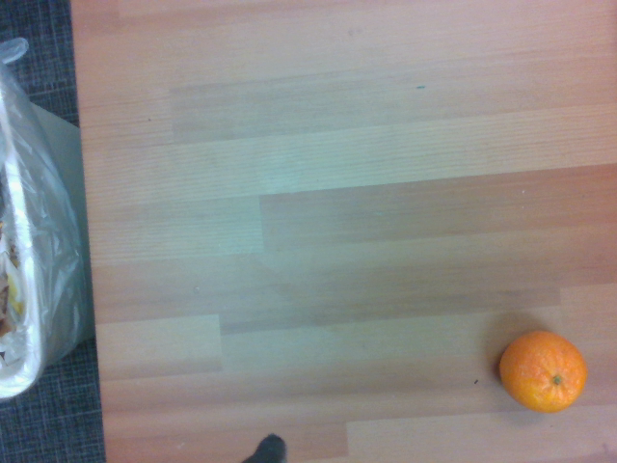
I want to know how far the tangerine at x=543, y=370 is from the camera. 38.5 centimetres.
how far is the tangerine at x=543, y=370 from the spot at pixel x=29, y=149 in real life 47.0 centimetres.
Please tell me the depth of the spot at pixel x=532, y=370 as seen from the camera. 38.7 centimetres.
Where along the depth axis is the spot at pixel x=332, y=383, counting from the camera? 42.9 centimetres.
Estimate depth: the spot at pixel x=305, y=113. 43.0 centimetres.
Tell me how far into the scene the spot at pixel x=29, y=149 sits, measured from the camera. 54.4 centimetres.
